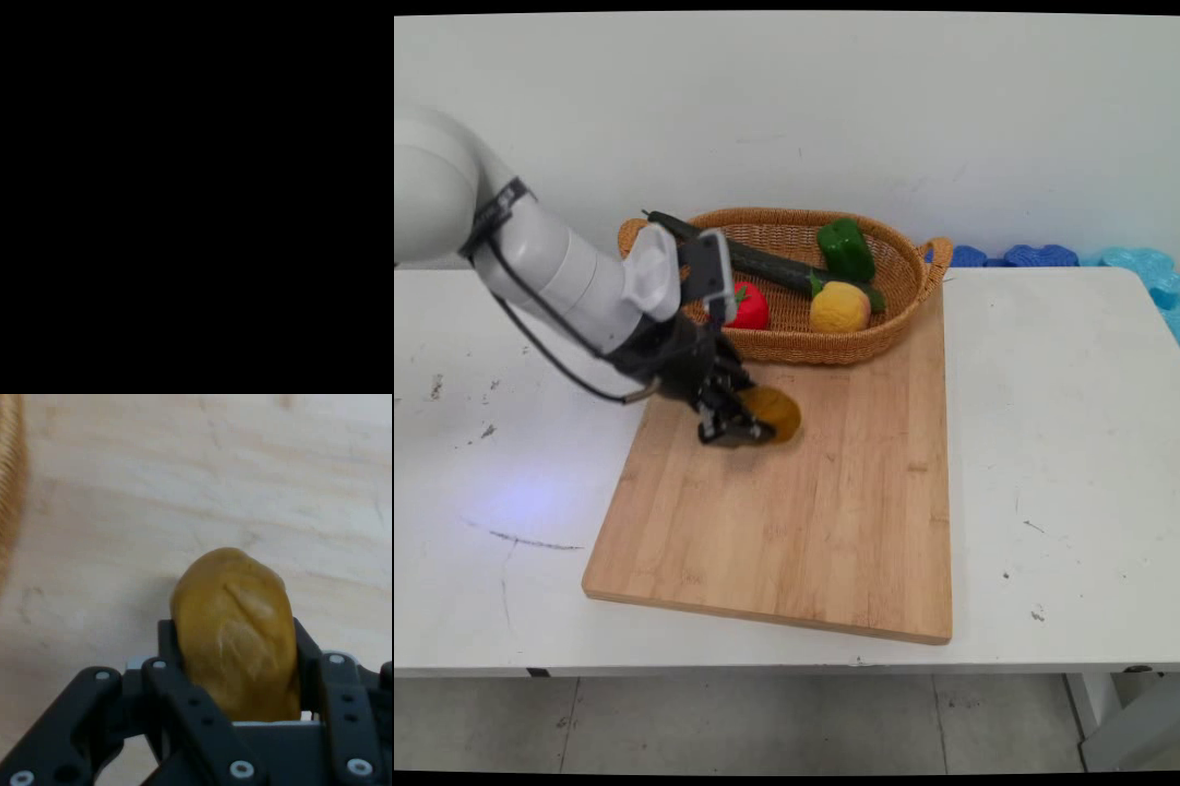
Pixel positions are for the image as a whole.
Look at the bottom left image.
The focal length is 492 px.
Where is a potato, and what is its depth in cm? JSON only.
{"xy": [237, 631], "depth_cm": 16.2}
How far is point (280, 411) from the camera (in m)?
0.29
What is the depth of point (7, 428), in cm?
23.5
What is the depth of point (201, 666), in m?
0.16
